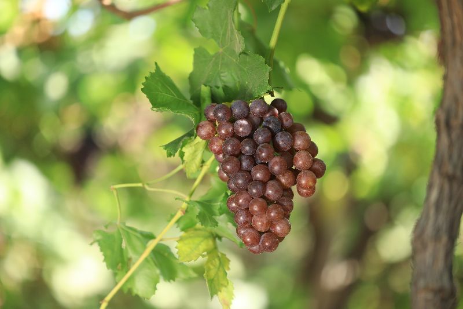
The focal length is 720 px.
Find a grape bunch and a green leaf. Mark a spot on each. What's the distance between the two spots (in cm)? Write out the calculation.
Grape bunch: at (261, 166), depth: about 65.3 cm
Green leaf: at (168, 95), depth: about 70.7 cm
Difference across the image: about 11.1 cm
Depth difference = 70.7 - 65.3 = 5.4 cm
Total distance = sqrt(difference across the image^2 + depth difference^2) = sqrt(11.1^2 + 5.4^2) = 12.3 cm
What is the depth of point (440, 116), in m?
0.783
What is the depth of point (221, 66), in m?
0.727
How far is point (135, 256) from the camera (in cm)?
80.2
